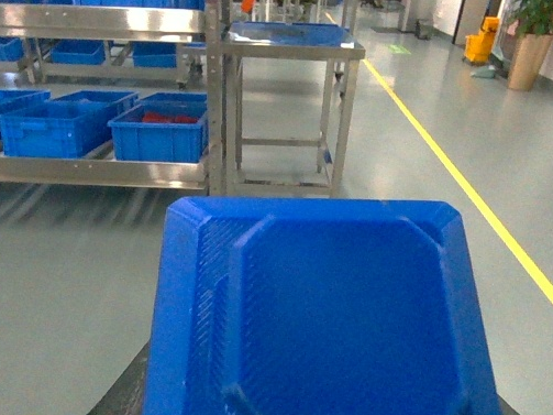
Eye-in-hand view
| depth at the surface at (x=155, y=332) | 6.3 cm |
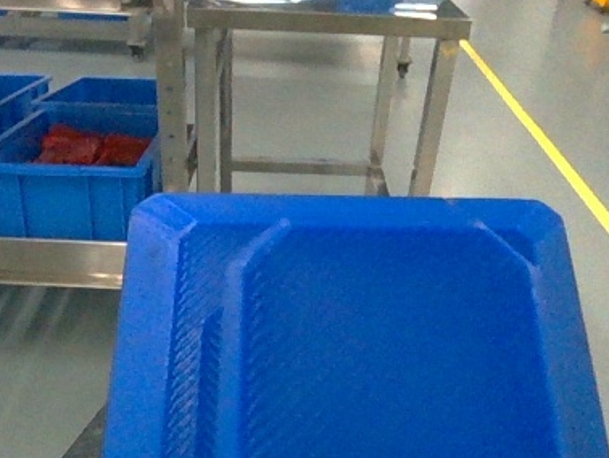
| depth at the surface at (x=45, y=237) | 129.0 cm |
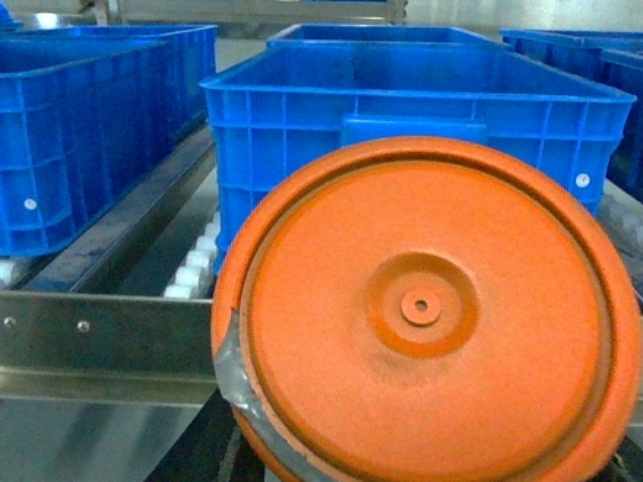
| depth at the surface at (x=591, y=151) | 44.1 cm |
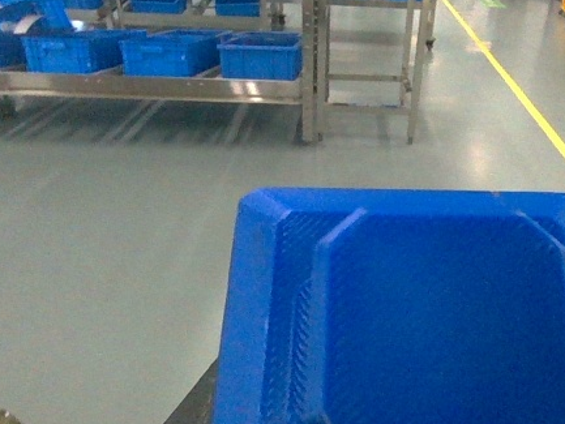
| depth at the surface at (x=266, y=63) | 242.0 cm |
